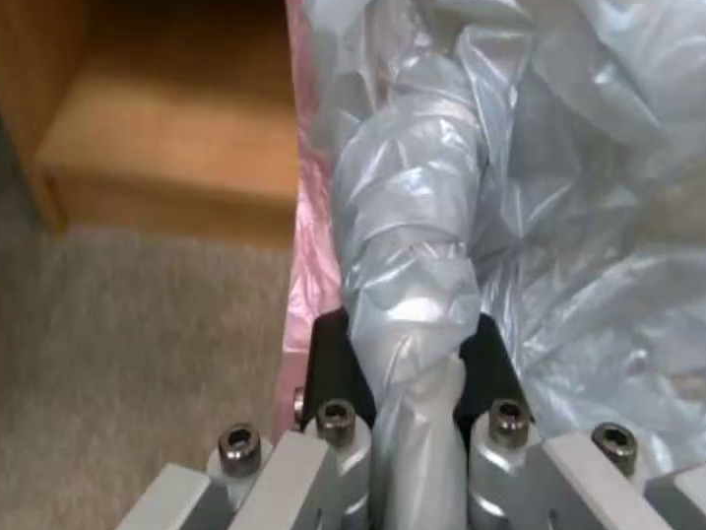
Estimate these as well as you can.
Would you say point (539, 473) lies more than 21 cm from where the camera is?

No.

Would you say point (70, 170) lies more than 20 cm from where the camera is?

Yes.

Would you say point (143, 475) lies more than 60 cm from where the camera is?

No.

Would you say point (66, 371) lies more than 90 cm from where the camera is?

No.

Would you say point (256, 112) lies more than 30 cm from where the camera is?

Yes.

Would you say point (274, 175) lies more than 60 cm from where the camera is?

No.

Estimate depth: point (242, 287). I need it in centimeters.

42.9

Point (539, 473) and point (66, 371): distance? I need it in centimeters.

38.9

